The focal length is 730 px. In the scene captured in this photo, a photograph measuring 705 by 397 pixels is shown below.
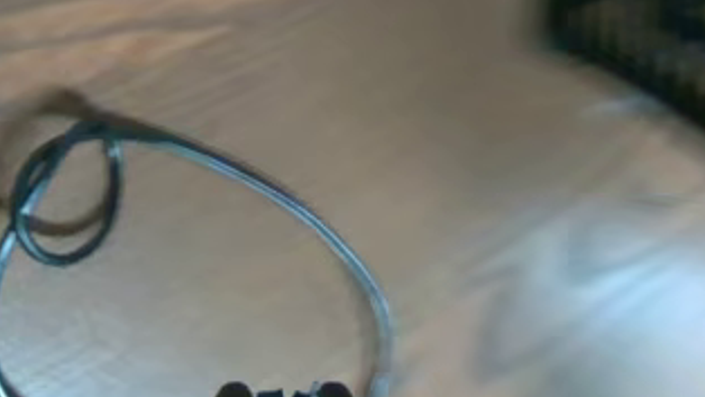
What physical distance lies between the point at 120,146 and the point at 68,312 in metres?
0.065

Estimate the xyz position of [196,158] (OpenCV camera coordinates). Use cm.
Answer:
(-6.4, -1.6, 29.3)

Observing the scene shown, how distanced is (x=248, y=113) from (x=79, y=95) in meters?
0.073

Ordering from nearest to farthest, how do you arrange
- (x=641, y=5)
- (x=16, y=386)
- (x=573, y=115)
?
(x=641, y=5)
(x=16, y=386)
(x=573, y=115)

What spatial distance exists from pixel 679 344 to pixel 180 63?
1.323 feet

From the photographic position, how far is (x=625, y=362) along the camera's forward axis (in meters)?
0.482

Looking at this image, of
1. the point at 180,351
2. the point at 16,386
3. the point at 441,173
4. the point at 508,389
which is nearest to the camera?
the point at 16,386

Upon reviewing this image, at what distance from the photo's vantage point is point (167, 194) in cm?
28.6

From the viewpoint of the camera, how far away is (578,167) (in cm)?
45.1

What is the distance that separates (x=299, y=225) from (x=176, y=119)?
75mm

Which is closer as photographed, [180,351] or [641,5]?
[641,5]

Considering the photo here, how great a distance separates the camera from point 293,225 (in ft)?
1.061

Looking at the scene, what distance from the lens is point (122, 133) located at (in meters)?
0.273

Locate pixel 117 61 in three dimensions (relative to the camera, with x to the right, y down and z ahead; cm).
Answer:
(-9.1, -5.3, 27.2)

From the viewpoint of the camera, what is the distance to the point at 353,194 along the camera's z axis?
1.129 feet

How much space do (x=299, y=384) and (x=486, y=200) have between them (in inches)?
5.72

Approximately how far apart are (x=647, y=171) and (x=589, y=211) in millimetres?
69

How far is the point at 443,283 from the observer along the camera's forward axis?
1.252ft

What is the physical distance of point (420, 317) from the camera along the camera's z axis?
37.1cm

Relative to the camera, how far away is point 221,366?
30.2cm

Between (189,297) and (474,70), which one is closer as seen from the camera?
(189,297)

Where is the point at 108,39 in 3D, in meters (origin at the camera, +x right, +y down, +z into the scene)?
(-0.094, -0.061, 0.270)

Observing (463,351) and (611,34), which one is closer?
(611,34)
